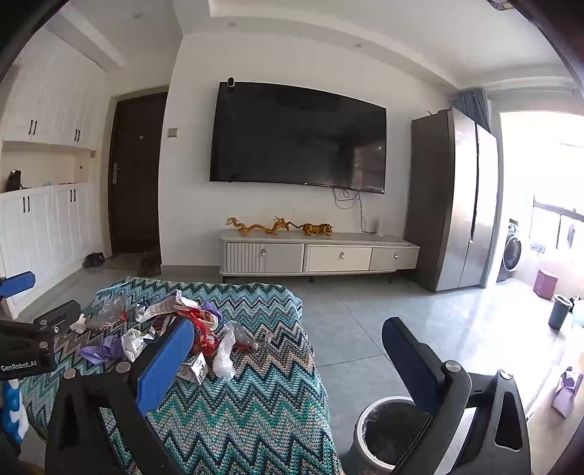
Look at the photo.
So which is further, the zigzag cloth @ (x=237, y=413) or the round bin @ (x=391, y=435)?
round bin
Check which of the spot at pixel (x=178, y=167) and the spot at pixel (x=145, y=136) is farther from the camera.
spot at pixel (x=145, y=136)
How far does the spot at pixel (x=291, y=82) lie from the point of view of this shot in feet? Round it. Leave out the unit.
5
What's the depth of the spot at pixel (x=345, y=268) in this frame in feet? Round it. Leave out the unit.
6
Verify: the spot at pixel (x=366, y=190) has smaller depth from the camera than the spot at pixel (x=286, y=341). (Y/N)
N.
